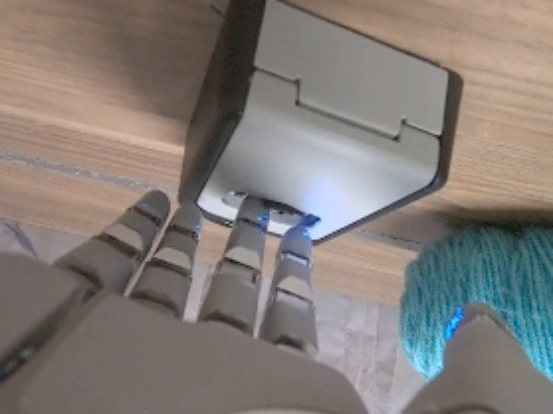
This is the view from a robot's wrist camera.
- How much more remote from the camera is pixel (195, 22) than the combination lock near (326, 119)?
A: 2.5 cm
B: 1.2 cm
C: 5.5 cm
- A
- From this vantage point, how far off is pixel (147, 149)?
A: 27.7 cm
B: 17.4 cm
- A
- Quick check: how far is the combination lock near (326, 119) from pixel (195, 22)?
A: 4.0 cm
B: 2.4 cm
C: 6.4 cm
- C
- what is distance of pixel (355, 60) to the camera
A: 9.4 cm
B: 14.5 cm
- B
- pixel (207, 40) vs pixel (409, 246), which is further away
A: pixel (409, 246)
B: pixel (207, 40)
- A
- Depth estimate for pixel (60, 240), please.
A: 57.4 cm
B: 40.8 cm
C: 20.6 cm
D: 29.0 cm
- A
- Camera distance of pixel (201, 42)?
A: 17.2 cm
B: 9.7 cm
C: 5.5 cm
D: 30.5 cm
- A
